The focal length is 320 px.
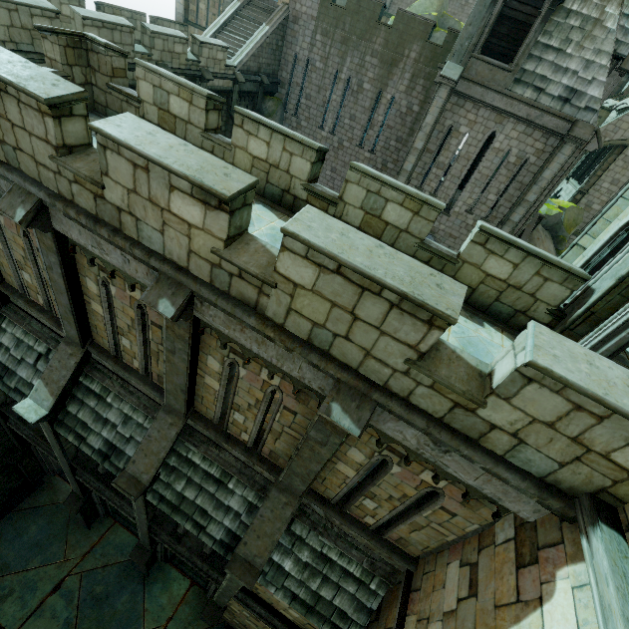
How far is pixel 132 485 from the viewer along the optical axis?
740cm

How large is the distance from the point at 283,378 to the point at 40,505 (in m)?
15.6

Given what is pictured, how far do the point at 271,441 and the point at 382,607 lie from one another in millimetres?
4854

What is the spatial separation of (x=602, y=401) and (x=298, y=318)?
3.38 metres

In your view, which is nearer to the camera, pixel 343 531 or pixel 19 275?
pixel 343 531

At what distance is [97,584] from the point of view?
41.3ft

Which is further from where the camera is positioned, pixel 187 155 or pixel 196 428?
pixel 196 428

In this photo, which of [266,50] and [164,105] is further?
[266,50]

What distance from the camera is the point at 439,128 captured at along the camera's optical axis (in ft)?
57.3

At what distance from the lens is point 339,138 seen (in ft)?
75.8

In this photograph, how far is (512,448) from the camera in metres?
3.92

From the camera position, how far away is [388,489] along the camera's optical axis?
590cm

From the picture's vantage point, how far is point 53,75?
15.5ft

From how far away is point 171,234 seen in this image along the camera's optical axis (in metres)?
4.61

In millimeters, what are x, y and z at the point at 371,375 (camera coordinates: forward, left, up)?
(4321, -769, -825)

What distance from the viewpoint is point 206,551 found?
9460mm

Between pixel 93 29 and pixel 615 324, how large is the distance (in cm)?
1815

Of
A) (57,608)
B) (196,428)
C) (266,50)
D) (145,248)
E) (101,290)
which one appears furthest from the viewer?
(266,50)

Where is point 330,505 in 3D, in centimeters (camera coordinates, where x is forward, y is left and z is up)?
(701, -35, -419)

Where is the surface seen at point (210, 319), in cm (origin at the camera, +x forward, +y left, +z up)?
(519, 169, -8)

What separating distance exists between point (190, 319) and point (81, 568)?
14.3 metres

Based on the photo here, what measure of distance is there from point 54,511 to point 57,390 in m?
9.91

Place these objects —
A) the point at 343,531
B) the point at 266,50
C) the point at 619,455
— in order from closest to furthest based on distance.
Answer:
the point at 619,455
the point at 343,531
the point at 266,50
